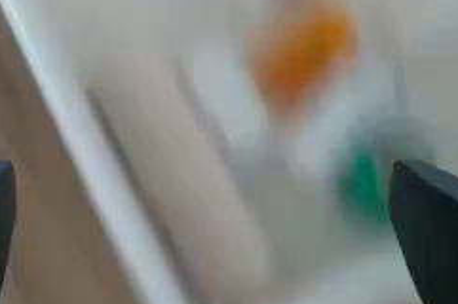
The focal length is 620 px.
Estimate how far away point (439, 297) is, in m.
0.092
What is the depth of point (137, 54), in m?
0.430
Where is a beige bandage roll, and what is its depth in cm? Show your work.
Pixel: (177, 166)
Endpoints: (118, 62), (252, 300)
Size in the image = √((252 - 118)² + (300 - 62)²) = 273 px
Actual size ≈ 17.5 cm
Distance = focal length · actual size / size in the image = 620 · 17.5 / 273 = 39.7 cm
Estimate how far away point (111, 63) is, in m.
0.425
